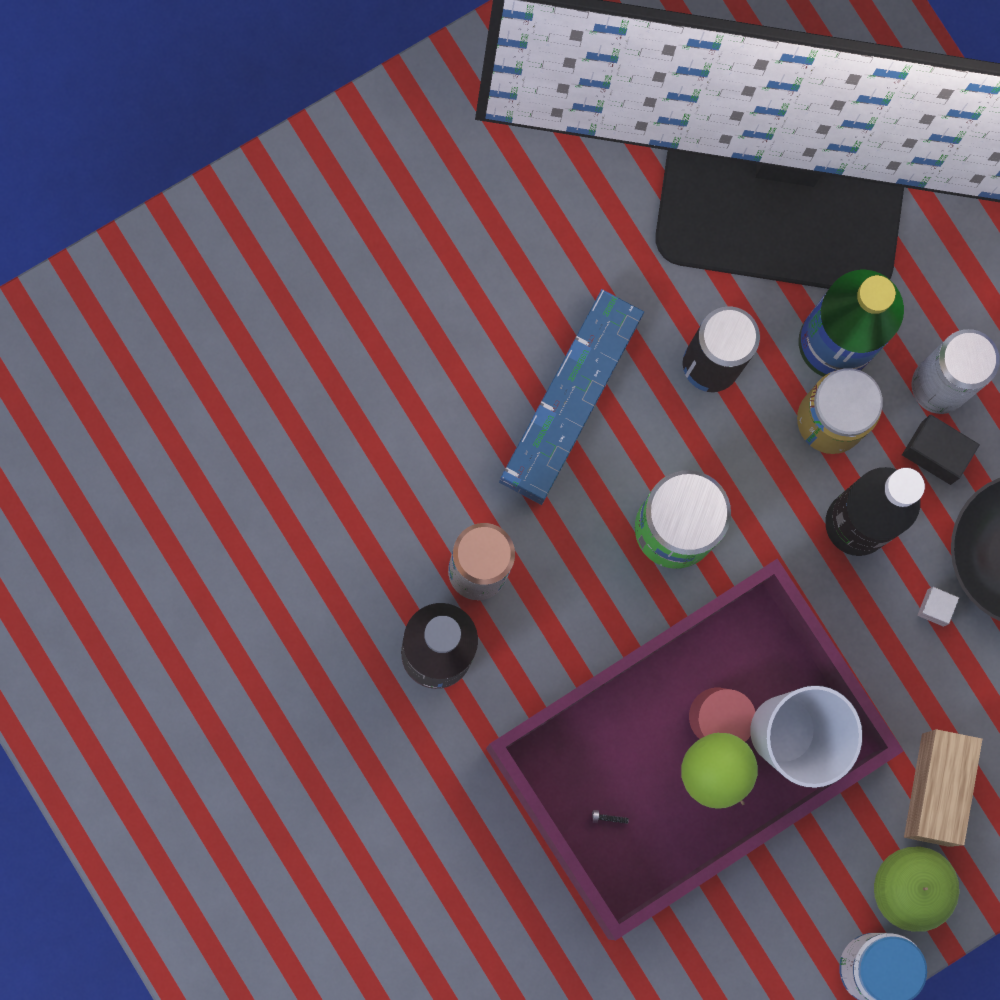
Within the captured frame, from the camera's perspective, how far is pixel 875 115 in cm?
235.6

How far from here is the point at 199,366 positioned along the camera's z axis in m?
2.59

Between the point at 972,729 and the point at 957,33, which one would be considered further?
the point at 957,33

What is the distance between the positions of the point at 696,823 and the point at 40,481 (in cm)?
66.0

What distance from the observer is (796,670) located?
2.58 m

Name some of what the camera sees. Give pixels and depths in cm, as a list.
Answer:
- monitor (752, 127): 244.1 cm
- bolt (607, 818): 254.2 cm

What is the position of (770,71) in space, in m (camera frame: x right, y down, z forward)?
(0.215, -0.340, 2.281)

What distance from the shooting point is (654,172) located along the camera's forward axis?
8.656ft

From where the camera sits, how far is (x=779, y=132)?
96.20 inches

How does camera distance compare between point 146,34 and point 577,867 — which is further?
point 146,34

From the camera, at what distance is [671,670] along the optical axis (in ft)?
8.44

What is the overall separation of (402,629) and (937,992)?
0.98m

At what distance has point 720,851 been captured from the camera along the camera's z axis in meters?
2.55

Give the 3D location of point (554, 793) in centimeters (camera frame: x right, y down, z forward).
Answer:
(4.8, 26.0, 255.1)

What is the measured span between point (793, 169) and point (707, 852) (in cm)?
61.1

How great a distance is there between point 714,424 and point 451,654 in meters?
0.37

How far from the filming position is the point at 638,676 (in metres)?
2.57

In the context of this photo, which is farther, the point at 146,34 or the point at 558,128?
the point at 146,34
